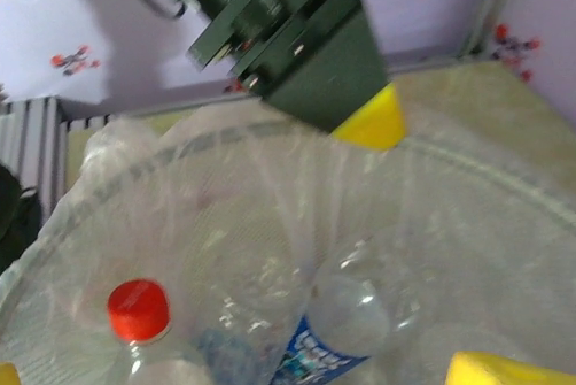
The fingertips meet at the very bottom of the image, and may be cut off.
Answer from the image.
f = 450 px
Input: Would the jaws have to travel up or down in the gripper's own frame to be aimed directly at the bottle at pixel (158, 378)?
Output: Down
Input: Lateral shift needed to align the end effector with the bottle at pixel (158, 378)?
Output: Left: 3.2 cm
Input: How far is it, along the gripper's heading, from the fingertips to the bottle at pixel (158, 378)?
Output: Approximately 8.5 cm
